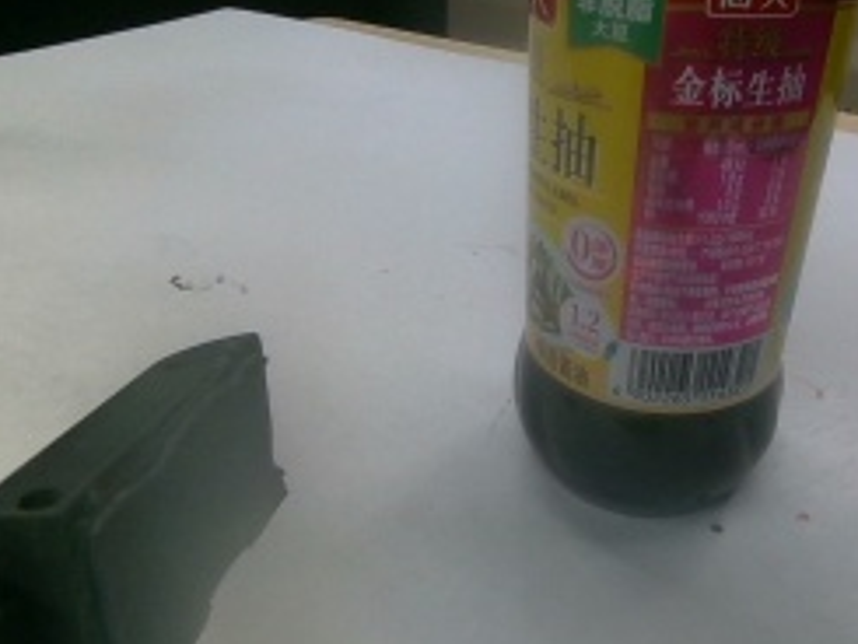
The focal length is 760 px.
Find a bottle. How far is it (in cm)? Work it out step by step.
Location: (667, 194)
Endpoints: (531, 199), (815, 208)
Apparent size = sqrt((815 - 531)^2 + (208 - 199)^2) = 284 px
Actual size ≈ 5.4 cm
Depth = focal length * actual size / apparent size = 760 * 5.4 / 284 = 14.5 cm
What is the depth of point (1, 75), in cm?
47.2
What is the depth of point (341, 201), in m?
0.33
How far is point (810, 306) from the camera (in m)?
0.26
